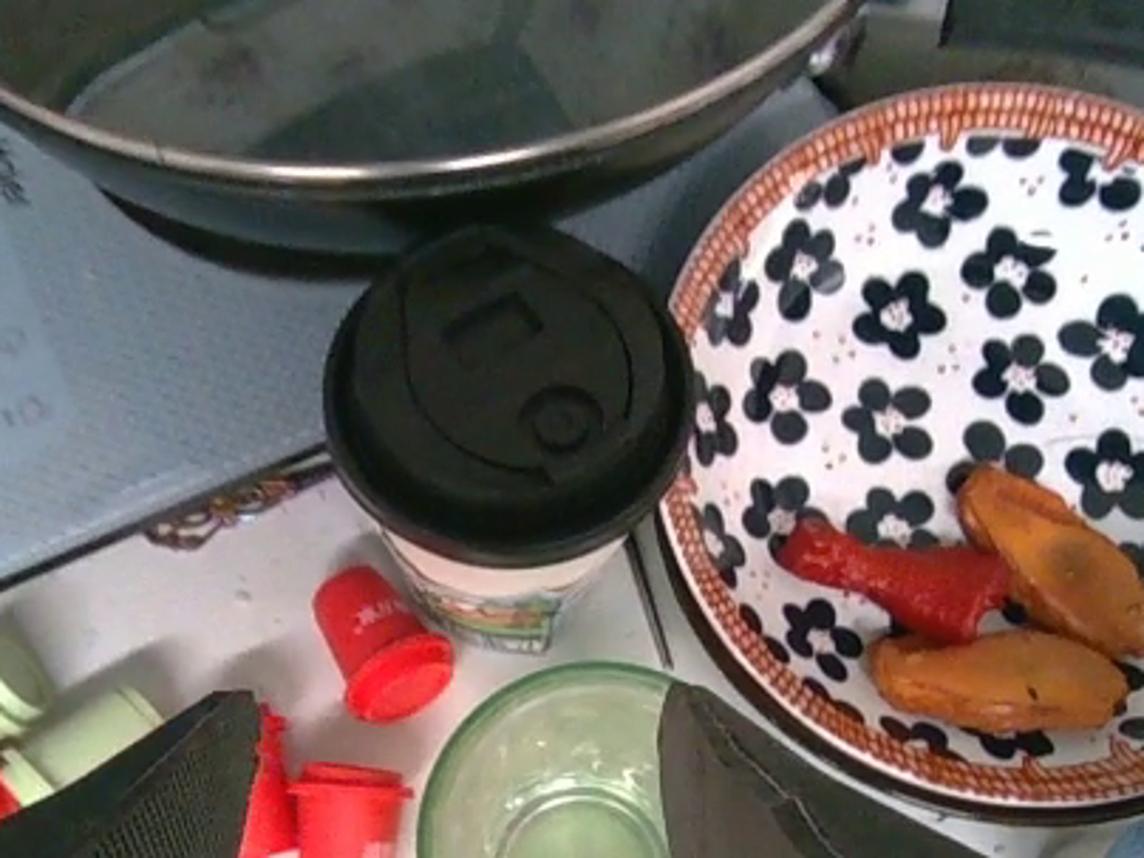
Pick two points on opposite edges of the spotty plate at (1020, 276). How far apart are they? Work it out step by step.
True size: about 20.6 cm
Edges: (1008, 86), (1008, 808)
Size in the image = 808 - 86 = 722 px
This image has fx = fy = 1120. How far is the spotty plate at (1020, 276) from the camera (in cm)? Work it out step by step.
Distance from the camera = focal length * true size / size in the image = 1120 * 20.6 / 722 = 32.0 cm
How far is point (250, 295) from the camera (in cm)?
35.1
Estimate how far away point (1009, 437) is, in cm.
33.6
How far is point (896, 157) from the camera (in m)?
0.328
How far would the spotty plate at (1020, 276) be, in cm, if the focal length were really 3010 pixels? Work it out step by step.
Distance from the camera = focal length * true size / size in the image = 3010 * 20.6 / 722 = 85.9 cm
